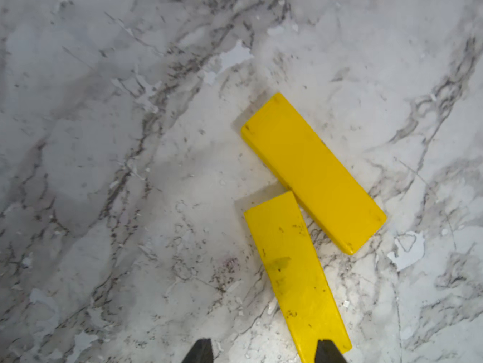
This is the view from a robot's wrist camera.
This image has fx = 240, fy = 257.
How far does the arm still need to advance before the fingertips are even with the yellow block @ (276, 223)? Approx. 57 mm.
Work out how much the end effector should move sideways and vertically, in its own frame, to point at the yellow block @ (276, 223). Right: 8 mm / up: 22 mm.
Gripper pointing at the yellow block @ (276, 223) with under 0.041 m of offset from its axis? Yes.
